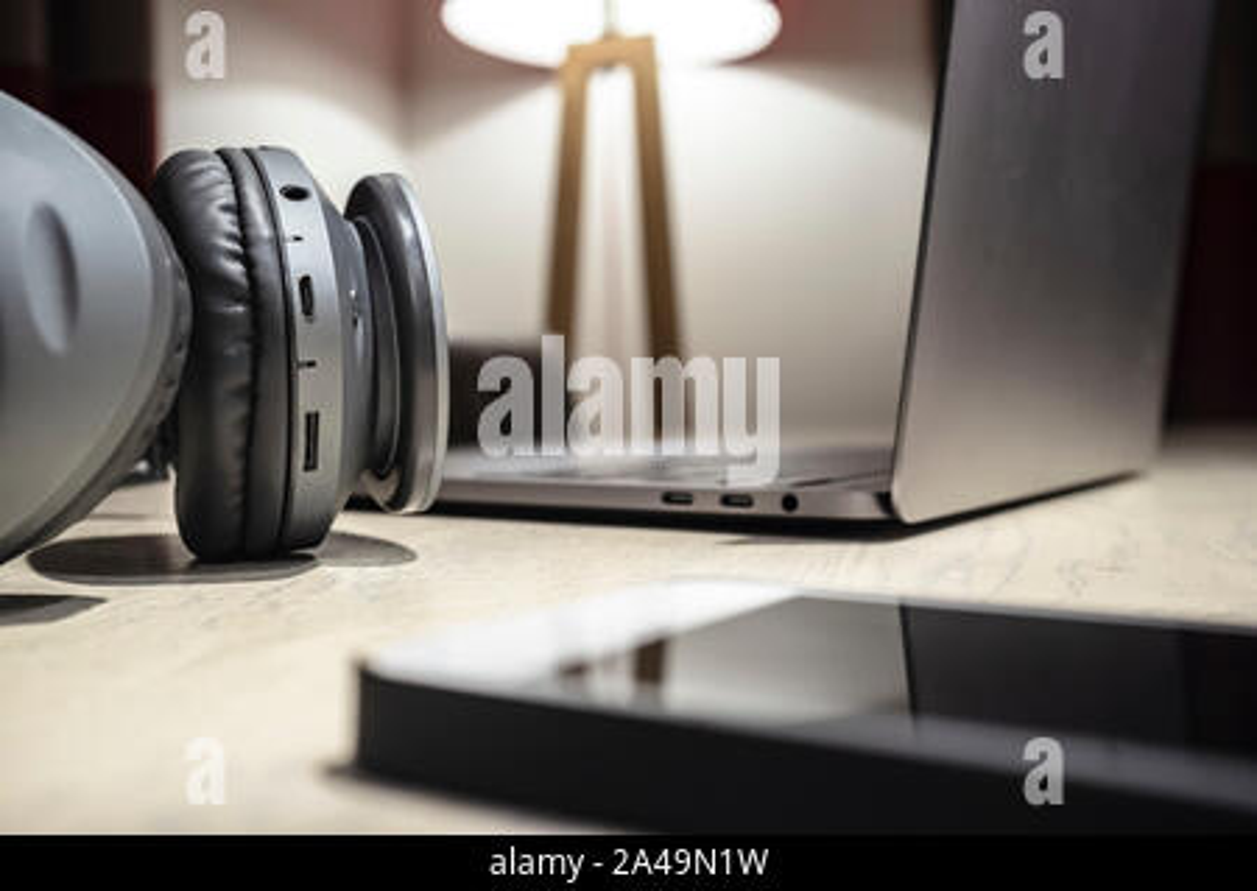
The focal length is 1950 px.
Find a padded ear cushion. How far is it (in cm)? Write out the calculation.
Position in the image: (227, 356)
Edge pixels: (216, 155), (238, 557)
Size in pixels = √((238 − 216)² + (557 − 155)²) = 403 px
Physical size ≈ 7.6 cm
Distance from the camera = focal length × physical size ÷ size in pixels = 1950 × 7.6 ÷ 403 = 36.8 cm
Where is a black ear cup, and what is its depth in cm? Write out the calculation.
Position in the image: (300, 350)
Edge pixels: (286, 152), (311, 546)
Size in pixels = √((311 − 286)² + (546 − 152)²) = 395 px
Physical size ≈ 7.6 cm
Distance from the camera = focal length × physical size ÷ size in pixels = 1950 × 7.6 ÷ 395 = 37.5 cm
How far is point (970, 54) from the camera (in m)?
0.405
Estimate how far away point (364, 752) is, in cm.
24.7
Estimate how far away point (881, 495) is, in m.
0.419
